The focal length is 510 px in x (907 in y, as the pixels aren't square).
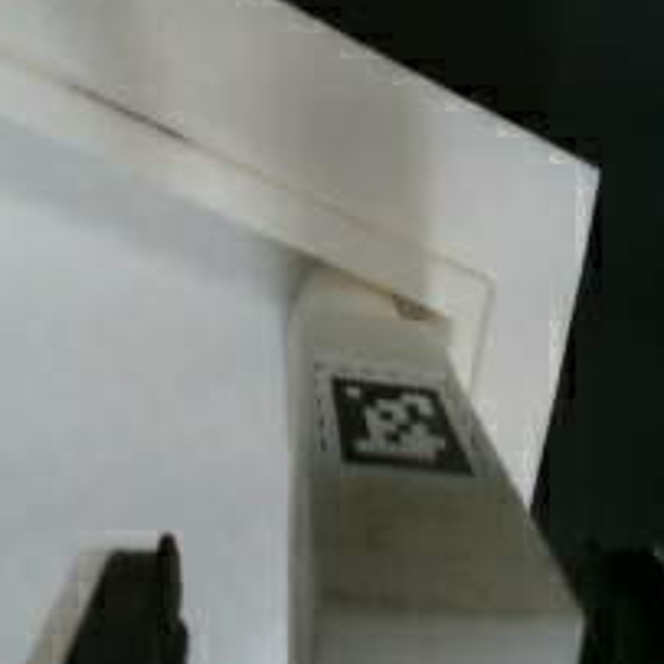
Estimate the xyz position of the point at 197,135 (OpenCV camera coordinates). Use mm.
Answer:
(-28, -23, 107)

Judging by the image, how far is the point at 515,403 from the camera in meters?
0.125

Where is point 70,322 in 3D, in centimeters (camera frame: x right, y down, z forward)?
(-6.8, -0.1, 13.6)

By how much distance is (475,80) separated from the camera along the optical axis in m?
0.138

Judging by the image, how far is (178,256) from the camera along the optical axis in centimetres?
13.6

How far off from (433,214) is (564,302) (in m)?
0.035

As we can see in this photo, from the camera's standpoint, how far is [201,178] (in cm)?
10.8

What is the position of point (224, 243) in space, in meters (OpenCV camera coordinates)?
(-0.028, -0.013, 0.137)

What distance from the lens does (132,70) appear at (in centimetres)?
10.3

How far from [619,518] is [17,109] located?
17.7cm

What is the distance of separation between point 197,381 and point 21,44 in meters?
0.061

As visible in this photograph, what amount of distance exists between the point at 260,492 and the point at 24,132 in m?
0.079

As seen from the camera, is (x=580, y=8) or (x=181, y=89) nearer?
(x=181, y=89)

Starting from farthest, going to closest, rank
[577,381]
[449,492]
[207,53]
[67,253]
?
[577,381] > [67,253] > [207,53] > [449,492]

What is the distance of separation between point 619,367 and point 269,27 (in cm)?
12.0

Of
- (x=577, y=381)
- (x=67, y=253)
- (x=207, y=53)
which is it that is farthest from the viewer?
(x=577, y=381)

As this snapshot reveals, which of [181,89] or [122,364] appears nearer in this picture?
[181,89]

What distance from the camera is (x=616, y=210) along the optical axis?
14.8cm

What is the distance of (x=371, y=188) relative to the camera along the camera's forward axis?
0.112 m

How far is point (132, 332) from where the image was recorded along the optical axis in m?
0.138

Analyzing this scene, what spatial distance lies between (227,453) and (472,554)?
0.314 ft

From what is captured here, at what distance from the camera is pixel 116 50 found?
103 millimetres
